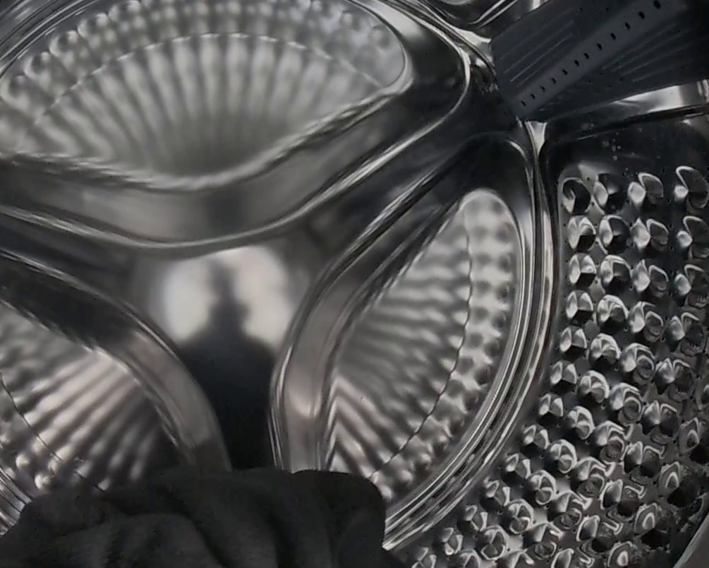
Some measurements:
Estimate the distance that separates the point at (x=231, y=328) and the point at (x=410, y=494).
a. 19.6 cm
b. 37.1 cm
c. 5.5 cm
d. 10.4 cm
a.
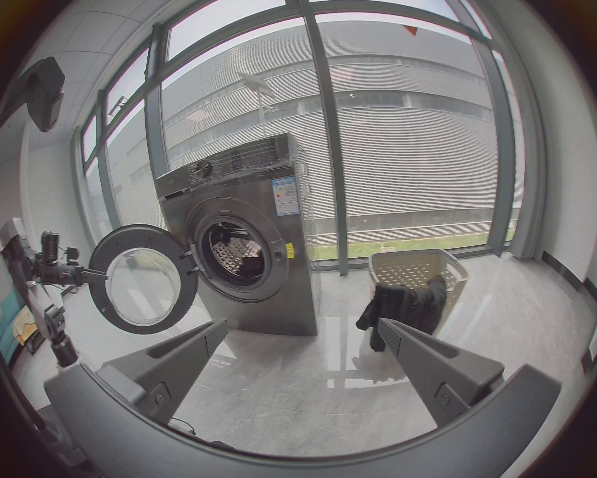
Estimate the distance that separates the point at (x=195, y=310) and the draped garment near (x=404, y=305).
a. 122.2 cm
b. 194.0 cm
a.
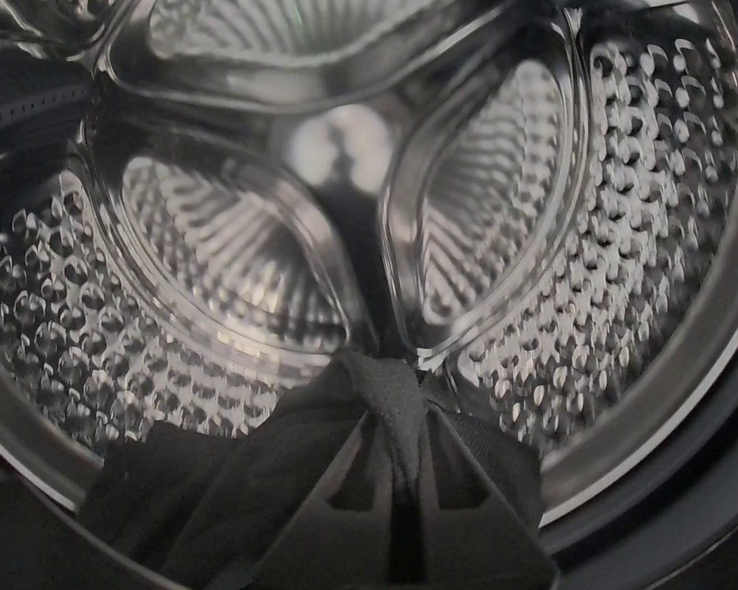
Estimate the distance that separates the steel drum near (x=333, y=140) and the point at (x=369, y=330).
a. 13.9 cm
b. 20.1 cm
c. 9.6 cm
b.
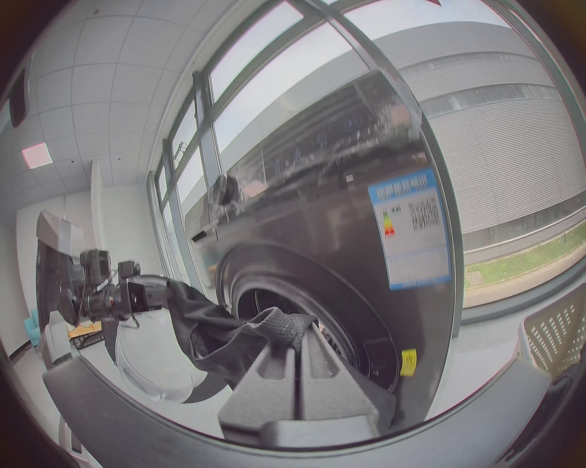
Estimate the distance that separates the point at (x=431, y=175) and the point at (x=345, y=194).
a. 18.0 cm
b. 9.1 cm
b.
